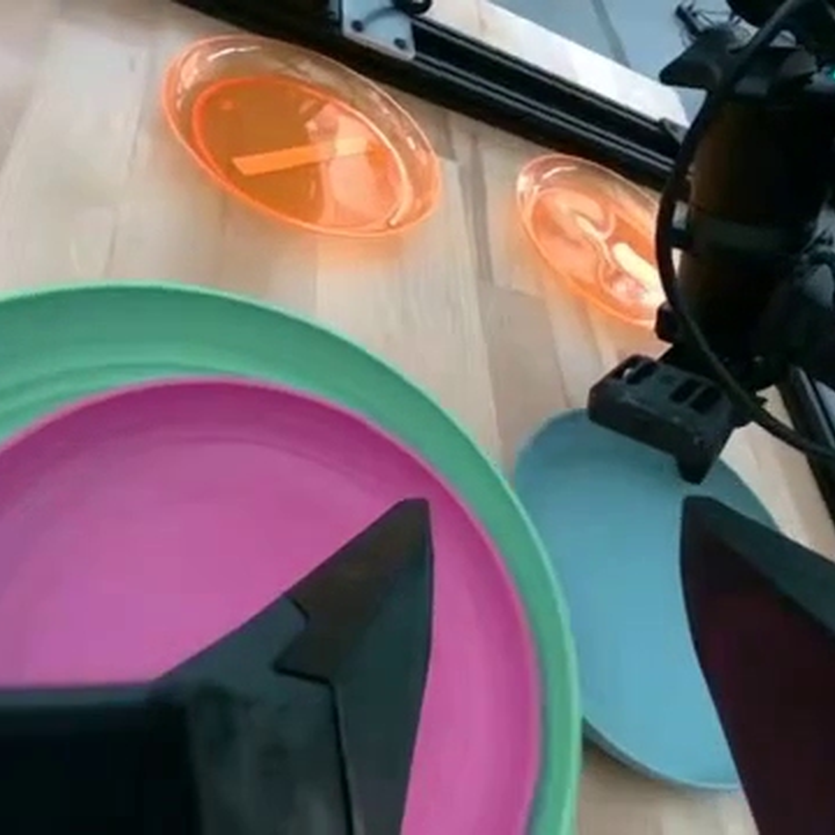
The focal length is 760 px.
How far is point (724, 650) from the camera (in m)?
0.088
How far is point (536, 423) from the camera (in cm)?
39.5
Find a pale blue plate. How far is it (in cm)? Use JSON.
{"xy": [604, 490], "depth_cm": 38.8}
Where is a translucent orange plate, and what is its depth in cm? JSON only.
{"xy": [288, 126], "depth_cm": 43.1}
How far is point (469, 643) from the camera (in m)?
0.259
